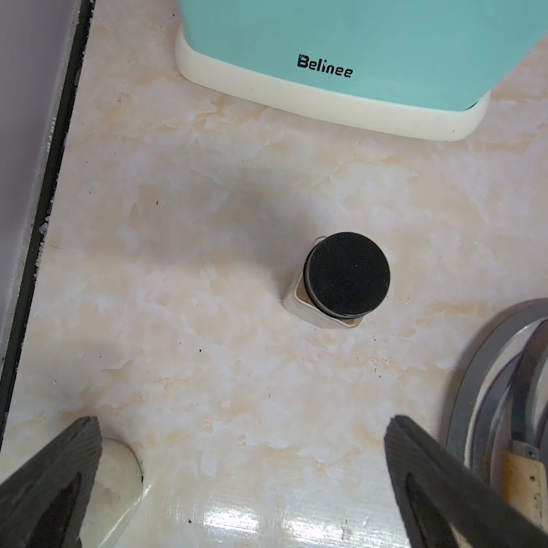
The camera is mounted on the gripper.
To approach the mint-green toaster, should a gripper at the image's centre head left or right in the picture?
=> right
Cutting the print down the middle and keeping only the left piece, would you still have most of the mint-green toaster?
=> no
